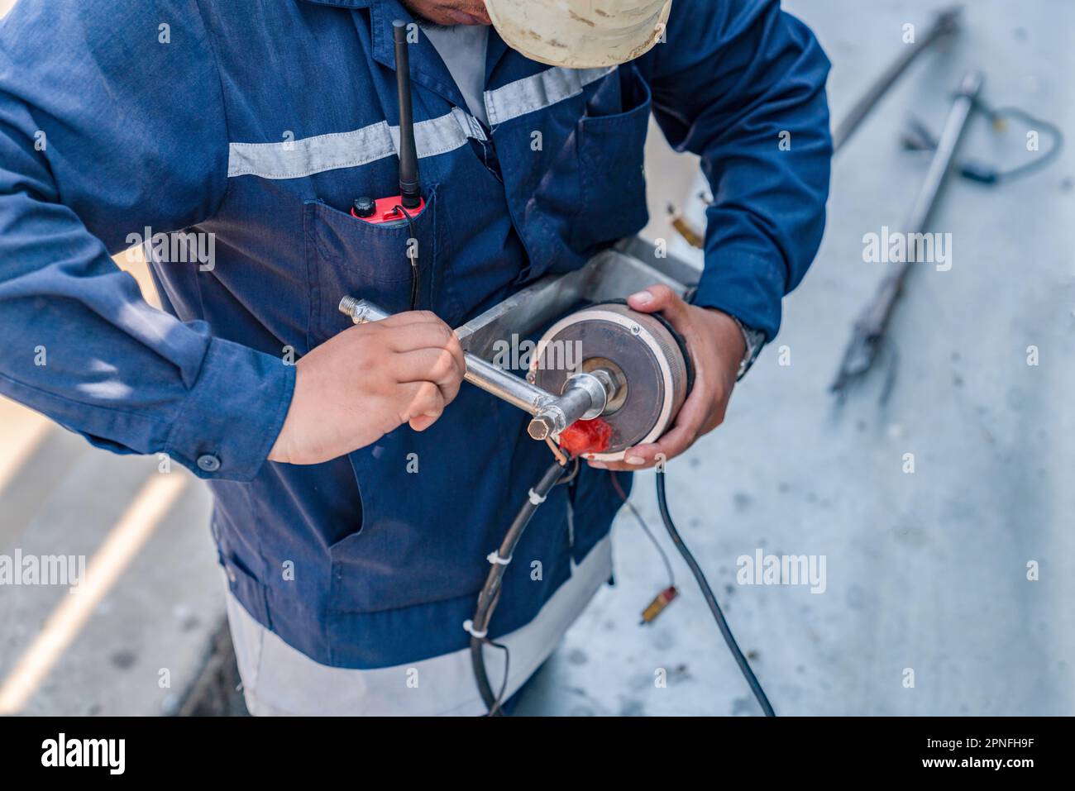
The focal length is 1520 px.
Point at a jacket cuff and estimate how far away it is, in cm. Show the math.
Position in the image: (232, 412)
Edges: (199, 477), (262, 353)
Apparent size = √((262 − 199)² + (477 − 353)²) = 139 px
Actual size ≈ 8.6 cm
Depth = focal length × actual size ÷ apparent size = 1520 × 8.6 ÷ 139 = 94.0 cm
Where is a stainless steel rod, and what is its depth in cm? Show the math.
Position in the image: (504, 383)
Edges: (340, 301), (576, 419)
Apparent size = √((576 − 340)² + (419 − 301)²) = 264 px
Actual size ≈ 17.2 cm
Depth = focal length × actual size ÷ apparent size = 1520 × 17.2 ÷ 264 = 99.0 cm
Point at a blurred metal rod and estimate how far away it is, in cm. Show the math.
Position in the image: (914, 226)
Edges: (843, 390), (978, 74)
Apparent size = √((978 − 843)² + (390 − 74)²) = 344 px
Actual size ≈ 40.2 cm
Depth = focal length × actual size ÷ apparent size = 1520 × 40.2 ÷ 344 = 177.6 cm
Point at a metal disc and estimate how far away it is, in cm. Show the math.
Position in the image: (628, 364)
Edges: (559, 321), (674, 415)
Apparent size = √((674 − 559)² + (415 − 321)²) = 149 px
Actual size ≈ 10.4 cm
Depth = focal length × actual size ÷ apparent size = 1520 × 10.4 ÷ 149 = 106.1 cm
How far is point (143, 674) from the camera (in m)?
1.59
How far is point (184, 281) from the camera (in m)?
1.05
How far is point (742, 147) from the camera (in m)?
1.23
